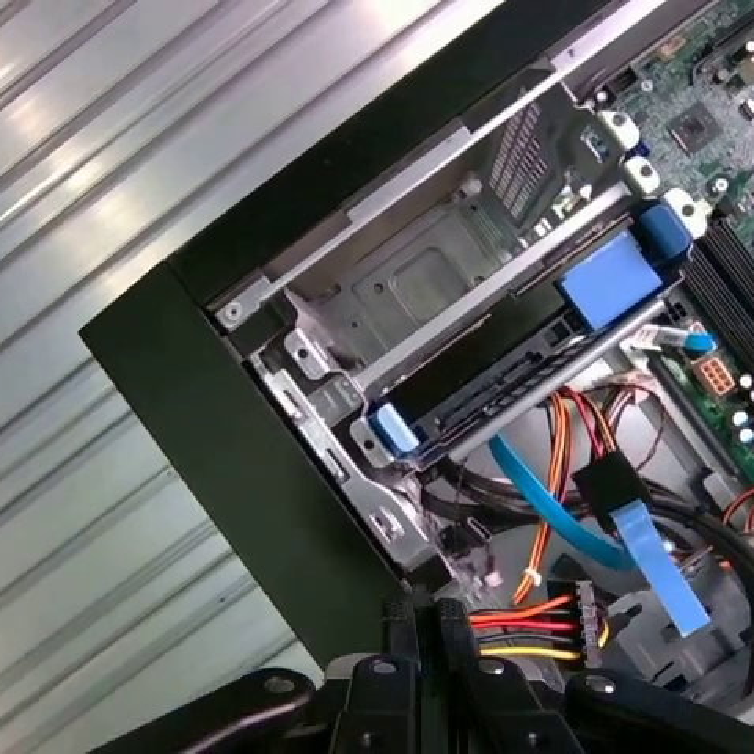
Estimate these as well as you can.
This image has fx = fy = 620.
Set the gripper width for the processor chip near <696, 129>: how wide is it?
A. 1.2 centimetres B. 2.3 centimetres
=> B.
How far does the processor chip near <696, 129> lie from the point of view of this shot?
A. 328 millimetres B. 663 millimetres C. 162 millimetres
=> A.
